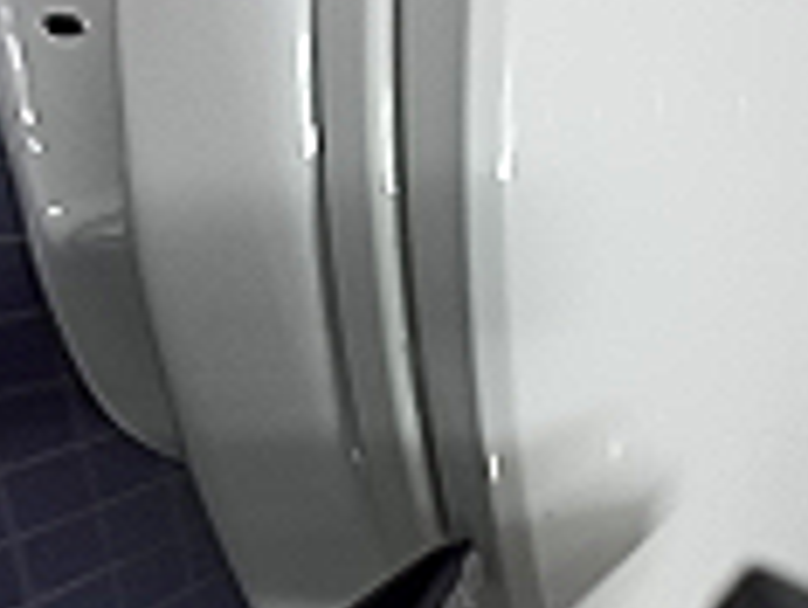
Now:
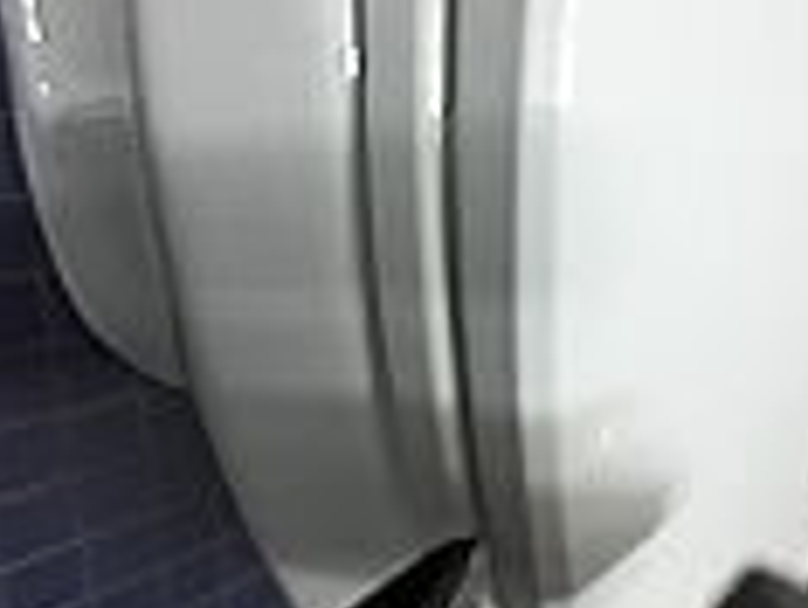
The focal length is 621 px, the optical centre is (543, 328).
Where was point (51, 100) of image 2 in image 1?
[63, 219]
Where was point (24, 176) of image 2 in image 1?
[41, 291]
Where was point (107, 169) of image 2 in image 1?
[119, 282]
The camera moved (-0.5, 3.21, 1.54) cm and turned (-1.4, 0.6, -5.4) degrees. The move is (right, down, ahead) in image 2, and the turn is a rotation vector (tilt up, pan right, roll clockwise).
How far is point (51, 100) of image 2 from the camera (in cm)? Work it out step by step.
Match in image 1: (63, 219)
Lens distortion: small
With the camera's turn undone = (63, 219) rotated by (1.4, -0.6, 5.4) degrees = (63, 157)
Parallax in y = 157 − 100 = 57 px
Pixels from centre = 157 − 328 = -171 px
Depth = (focal length × move down − pixels from centre × move ahead) / parallax = (621 × 3.21 − (-171) × 1.54) / 57 = (1993.41 − (-263.34)) / 57 = 2256.75 / 57 = 39.6 cm
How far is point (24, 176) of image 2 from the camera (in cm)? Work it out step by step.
Match in image 1: (41, 291)
Lens distortion: small
With the camera's turn undone = (41, 291) rotated by (1.4, -0.6, 5.4) degrees = (35, 227)
Parallax in y = 227 − 176 = 51 px
Pixels from centre = 227 − 328 = -101 px
Depth = (focal length × move down − pixels from centre × move ahead) / parallax = (621 × 3.21 − (-101) × 1.54) / 51 = (1993.41 − (-155.54)) / 51 = 2148.95 / 51 = 42.1 cm
